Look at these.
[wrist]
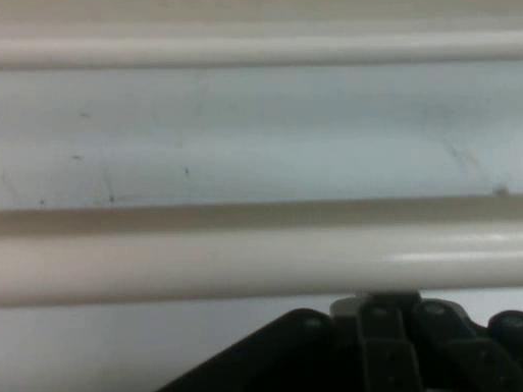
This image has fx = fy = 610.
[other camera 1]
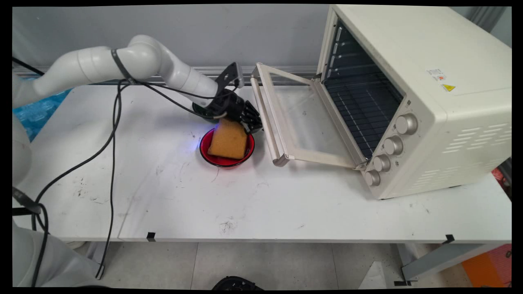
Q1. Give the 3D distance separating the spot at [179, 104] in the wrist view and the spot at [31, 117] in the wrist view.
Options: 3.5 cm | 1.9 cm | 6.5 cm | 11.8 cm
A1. 6.5 cm

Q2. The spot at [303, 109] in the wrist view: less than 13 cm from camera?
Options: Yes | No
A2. No

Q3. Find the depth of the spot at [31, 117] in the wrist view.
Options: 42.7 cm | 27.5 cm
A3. 27.5 cm

